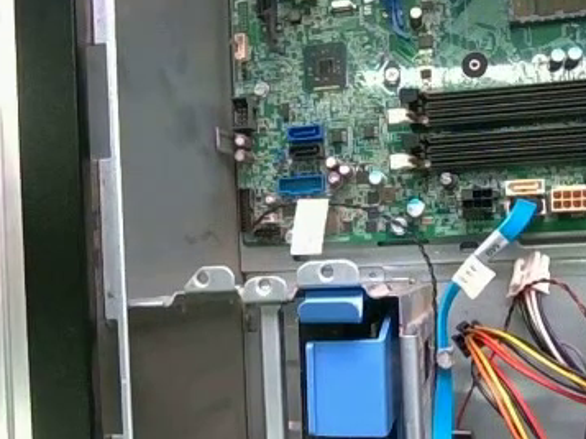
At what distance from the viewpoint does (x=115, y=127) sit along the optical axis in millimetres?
186

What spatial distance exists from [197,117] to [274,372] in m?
0.15

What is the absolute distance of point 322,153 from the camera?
318 millimetres

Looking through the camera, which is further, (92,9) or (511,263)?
(511,263)

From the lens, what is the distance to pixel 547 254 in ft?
0.98

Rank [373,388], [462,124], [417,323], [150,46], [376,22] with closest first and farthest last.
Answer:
[373,388], [417,323], [150,46], [462,124], [376,22]

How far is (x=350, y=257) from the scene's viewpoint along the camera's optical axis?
32.2 centimetres

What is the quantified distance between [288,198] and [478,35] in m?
0.12

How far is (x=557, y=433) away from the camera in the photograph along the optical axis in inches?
11.59

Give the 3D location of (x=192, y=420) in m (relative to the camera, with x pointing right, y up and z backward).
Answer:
(-0.042, -0.084, -0.269)

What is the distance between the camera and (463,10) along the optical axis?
0.31 meters

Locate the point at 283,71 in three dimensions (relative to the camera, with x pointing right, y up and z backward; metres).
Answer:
(-0.004, 0.073, -0.332)

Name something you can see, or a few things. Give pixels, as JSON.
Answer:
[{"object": "blue flat cable", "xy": [447, 423]}]

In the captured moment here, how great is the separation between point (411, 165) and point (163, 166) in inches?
4.30

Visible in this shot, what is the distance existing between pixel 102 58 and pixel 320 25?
0.16m

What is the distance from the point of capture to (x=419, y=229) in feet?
1.01

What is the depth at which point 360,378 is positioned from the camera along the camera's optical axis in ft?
0.56

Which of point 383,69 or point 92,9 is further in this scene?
point 383,69
